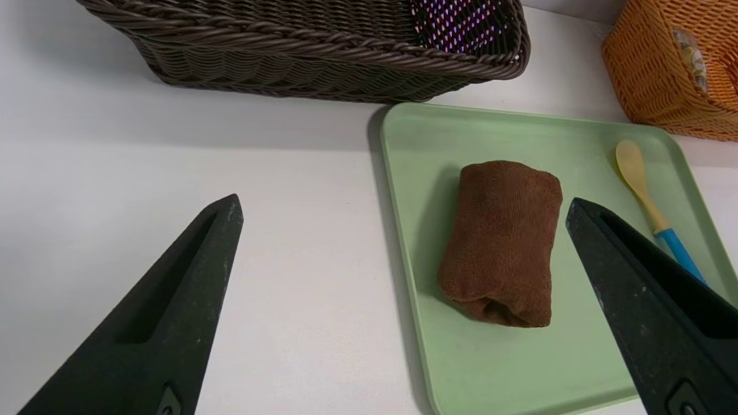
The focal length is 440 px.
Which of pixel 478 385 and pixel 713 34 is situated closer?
pixel 478 385

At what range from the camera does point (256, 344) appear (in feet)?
0.901

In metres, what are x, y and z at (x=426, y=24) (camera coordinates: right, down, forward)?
(0.054, -0.170, 0.417)

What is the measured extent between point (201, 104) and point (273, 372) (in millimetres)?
198

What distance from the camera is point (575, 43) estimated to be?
1.769 feet

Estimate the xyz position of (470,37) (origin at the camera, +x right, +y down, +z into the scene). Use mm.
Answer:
(85, -141, 371)

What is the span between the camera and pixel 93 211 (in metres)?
0.272

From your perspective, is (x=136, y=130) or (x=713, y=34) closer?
(x=136, y=130)

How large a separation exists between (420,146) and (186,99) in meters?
0.189

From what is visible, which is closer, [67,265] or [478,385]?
[67,265]

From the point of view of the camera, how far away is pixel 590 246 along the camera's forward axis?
11.0 centimetres

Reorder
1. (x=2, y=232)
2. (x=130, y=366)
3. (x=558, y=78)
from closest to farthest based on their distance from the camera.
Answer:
(x=130, y=366), (x=2, y=232), (x=558, y=78)

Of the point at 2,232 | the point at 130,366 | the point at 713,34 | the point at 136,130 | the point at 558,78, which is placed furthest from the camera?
the point at 713,34

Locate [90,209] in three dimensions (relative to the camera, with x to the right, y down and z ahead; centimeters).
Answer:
(-17.3, 0.1, 27.2)

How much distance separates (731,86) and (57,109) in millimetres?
791

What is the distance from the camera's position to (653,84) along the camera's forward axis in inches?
18.47

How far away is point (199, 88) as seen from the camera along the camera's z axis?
0.330 metres

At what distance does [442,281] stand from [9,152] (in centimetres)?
28.9

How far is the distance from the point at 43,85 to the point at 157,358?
30.4cm

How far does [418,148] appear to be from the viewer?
380 mm

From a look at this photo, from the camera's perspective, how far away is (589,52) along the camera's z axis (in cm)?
54.2

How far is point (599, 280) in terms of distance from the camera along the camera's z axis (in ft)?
0.348

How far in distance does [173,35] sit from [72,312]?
0.165 meters
